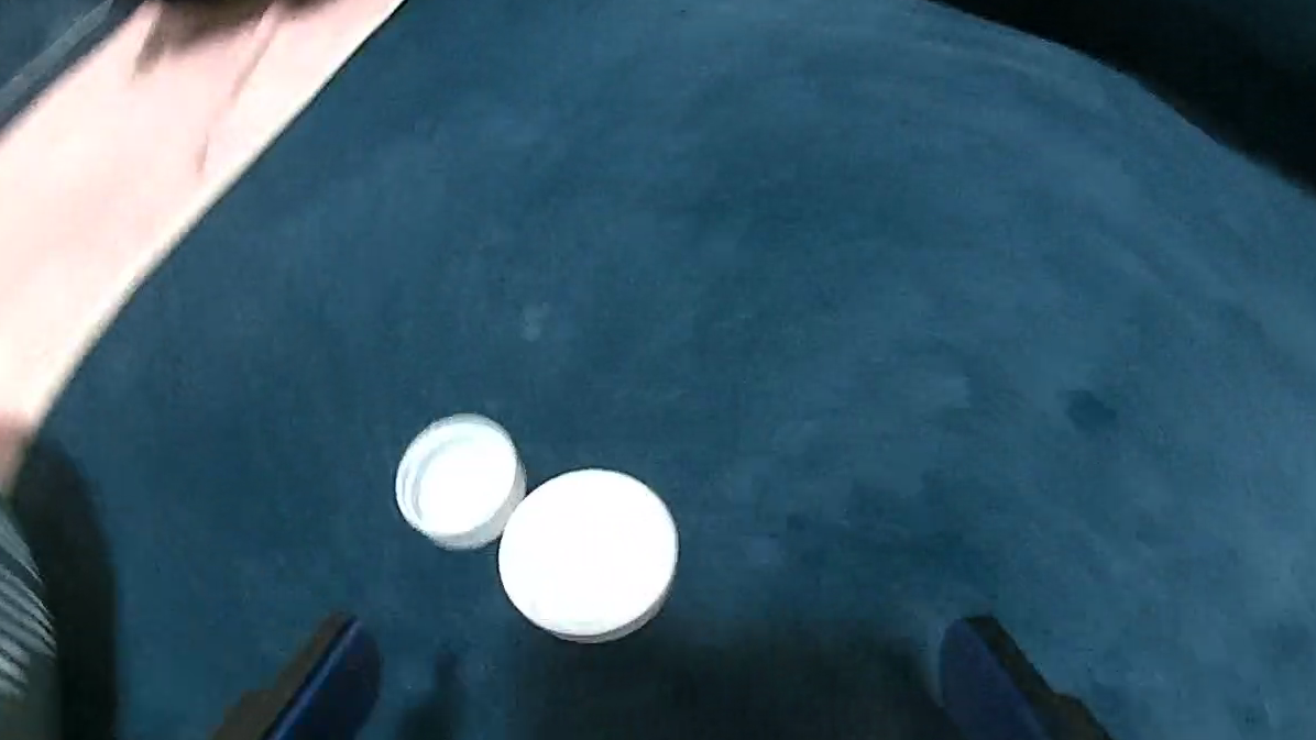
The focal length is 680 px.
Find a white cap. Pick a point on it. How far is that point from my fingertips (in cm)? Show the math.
Where the fingertips would meet: pixel (658, 629), depth ≈ 12.9 cm
White cap: pixel (587, 555), depth ≈ 14.9 cm
Forward = object depth - fingertip depth = 14.9 - 12.9 = 2.0 cm
Right of the fingertips ≈ -1.6 cm
Down from the fingertips ≈ -1.1 cm
Total distance = √(forward² + right² + down²) = √(2.0² + (-1.6)² + (-1.1)²) = 2.8 cm
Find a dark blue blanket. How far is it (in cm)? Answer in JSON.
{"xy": [941, 322], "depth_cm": 18.8}
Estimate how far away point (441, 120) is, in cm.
26.6
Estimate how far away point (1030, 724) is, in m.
0.080
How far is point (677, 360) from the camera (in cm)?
18.9
